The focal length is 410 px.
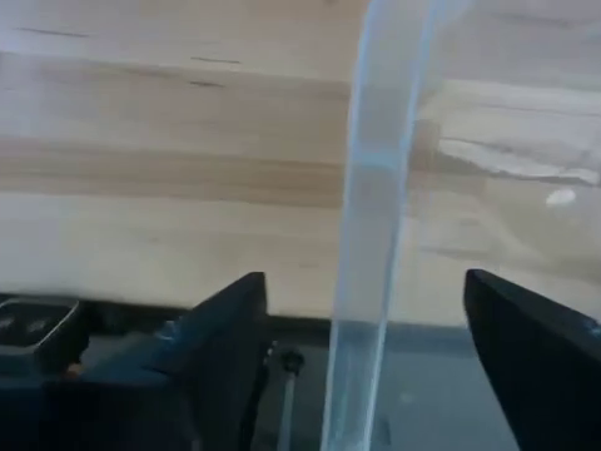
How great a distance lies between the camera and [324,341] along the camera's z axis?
26.0cm

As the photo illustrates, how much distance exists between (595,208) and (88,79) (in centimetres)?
29.2

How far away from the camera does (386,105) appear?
0.703ft

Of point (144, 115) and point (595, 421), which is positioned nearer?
point (595, 421)

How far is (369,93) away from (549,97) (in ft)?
0.316

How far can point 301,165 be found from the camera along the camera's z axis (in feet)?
0.751

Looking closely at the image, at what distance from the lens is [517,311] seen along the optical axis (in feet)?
0.269

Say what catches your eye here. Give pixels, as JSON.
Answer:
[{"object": "clear bin wall", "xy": [371, 188]}]

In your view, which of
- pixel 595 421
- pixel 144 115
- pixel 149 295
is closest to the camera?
pixel 595 421

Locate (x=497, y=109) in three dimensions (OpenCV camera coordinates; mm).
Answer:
(106, -63, 210)

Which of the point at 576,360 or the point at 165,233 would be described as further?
the point at 165,233

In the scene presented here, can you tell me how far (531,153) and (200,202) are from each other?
7.45 inches

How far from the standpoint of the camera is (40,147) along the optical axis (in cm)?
24.0

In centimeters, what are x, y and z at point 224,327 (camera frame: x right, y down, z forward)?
(-1.4, 1.9, 7.6)

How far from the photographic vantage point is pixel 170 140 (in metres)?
0.232

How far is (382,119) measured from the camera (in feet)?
0.710

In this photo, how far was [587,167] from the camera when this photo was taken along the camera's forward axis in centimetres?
21.4

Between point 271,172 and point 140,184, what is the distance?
0.075m
